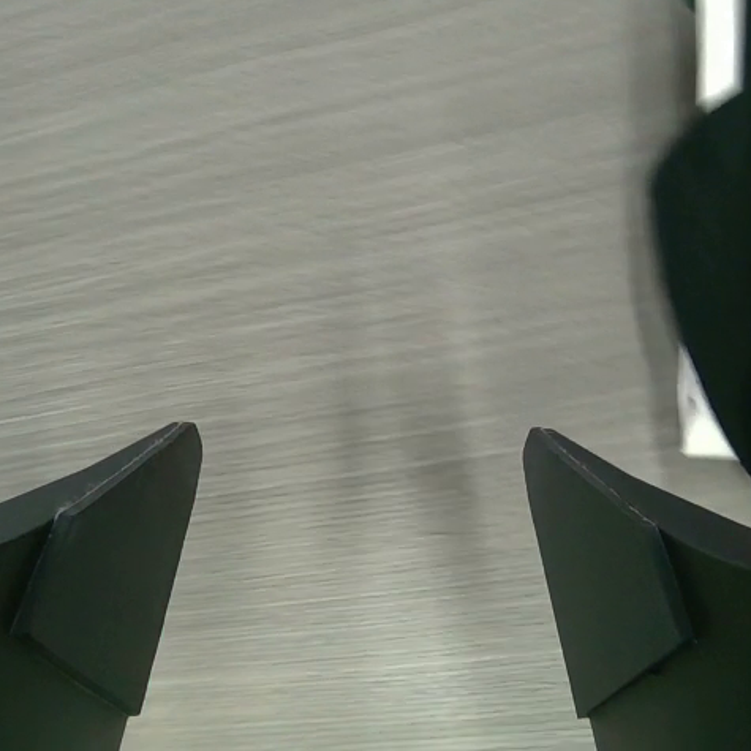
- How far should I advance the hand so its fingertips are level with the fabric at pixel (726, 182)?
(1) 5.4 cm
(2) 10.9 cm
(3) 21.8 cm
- (2) 10.9 cm
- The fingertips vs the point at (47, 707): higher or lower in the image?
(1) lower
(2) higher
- (2) higher
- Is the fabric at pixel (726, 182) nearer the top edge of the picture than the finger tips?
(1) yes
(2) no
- (1) yes
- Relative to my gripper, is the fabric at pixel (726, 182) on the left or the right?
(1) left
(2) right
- (2) right
